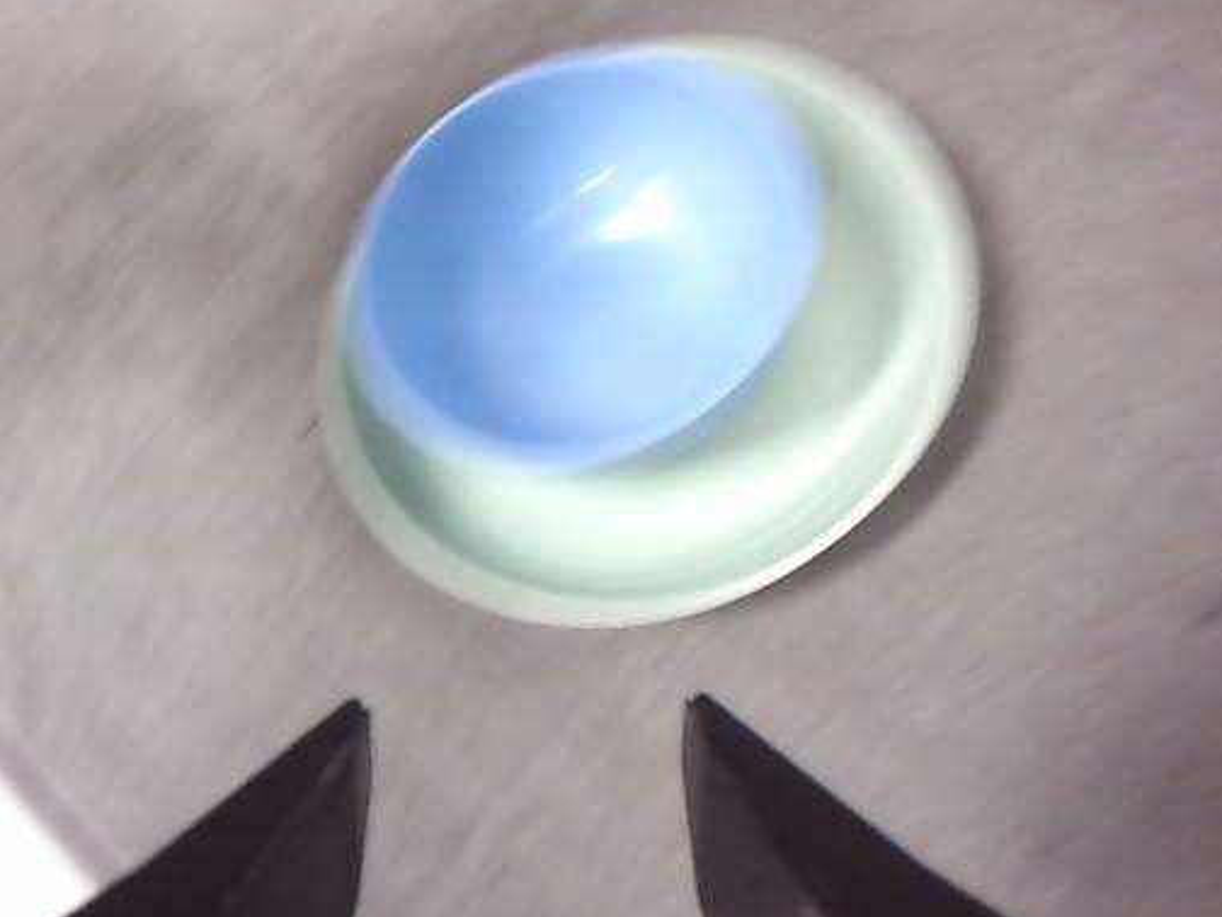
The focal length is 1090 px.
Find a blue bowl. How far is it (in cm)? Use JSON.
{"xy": [585, 255], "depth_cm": 36.8}
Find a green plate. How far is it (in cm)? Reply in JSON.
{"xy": [682, 530], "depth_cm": 32.9}
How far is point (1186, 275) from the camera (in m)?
0.314
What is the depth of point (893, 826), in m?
0.285
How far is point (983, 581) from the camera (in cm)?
30.0
